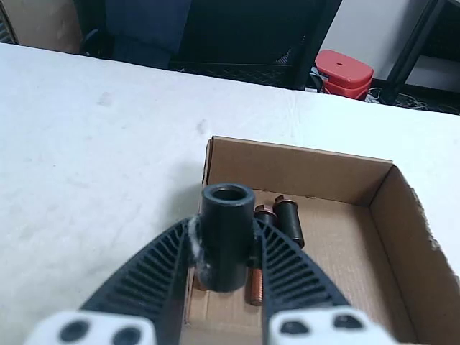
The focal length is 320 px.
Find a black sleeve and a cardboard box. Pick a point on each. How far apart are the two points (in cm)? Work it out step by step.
Black sleeve: pixel (228, 230), depth ≈ 11.4 cm
Cardboard box: pixel (302, 173), depth ≈ 28.1 cm
Offset in the image plane ≈ 6.3 cm
Depth offset = 28.1 − 11.4 = 16.7 cm
Distance = √(offset in the image plane² + depth offset²) = √(6.3² + 16.7²) = 17.8 cm
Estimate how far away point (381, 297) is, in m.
0.23
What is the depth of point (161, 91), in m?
0.40
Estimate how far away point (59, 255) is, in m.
0.22
